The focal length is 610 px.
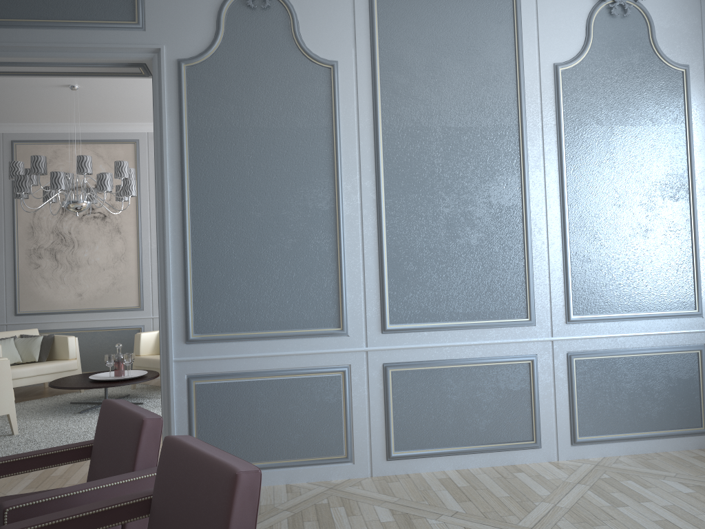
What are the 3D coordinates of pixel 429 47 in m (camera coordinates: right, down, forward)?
(0.41, -1.11, 3.30)

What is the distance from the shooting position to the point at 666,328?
135 inches

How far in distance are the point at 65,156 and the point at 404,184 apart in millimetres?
4690

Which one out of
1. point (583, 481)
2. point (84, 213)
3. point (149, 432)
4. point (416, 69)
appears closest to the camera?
point (149, 432)

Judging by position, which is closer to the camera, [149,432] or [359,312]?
[149,432]

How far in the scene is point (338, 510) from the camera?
2742 millimetres

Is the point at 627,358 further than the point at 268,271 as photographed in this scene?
Yes

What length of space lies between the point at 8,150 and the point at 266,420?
196 inches

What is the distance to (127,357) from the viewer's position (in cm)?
516

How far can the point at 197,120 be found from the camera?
10.2 ft

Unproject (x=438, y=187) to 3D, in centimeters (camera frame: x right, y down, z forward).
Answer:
(46, -36, 327)

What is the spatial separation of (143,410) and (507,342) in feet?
6.44

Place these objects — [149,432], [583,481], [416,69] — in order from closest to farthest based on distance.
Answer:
1. [149,432]
2. [583,481]
3. [416,69]

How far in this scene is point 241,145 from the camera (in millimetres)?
3138

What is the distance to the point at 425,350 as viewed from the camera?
323 cm

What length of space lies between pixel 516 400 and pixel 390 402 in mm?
695

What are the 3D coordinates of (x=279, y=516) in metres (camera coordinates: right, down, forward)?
(-0.32, 1.16, 2.70)

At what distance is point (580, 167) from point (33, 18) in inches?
116

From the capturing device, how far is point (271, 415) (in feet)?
10.2

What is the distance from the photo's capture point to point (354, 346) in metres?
3.18

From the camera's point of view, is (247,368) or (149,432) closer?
(149,432)

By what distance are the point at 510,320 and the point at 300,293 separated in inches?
45.0

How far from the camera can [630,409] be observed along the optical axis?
3383mm
